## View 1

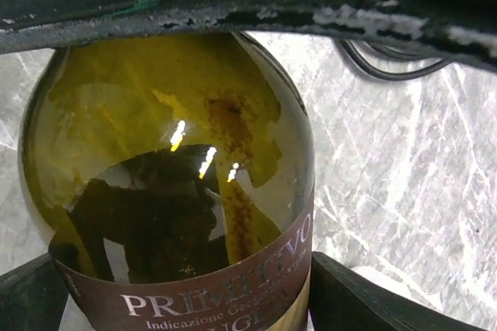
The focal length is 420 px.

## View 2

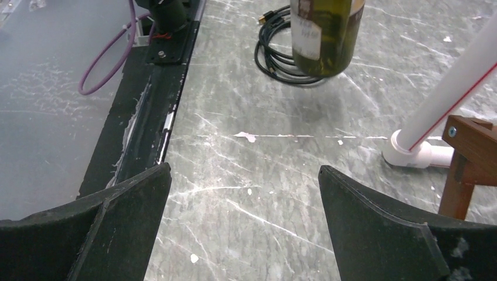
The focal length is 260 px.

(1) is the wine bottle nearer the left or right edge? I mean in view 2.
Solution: right
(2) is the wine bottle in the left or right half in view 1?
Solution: left
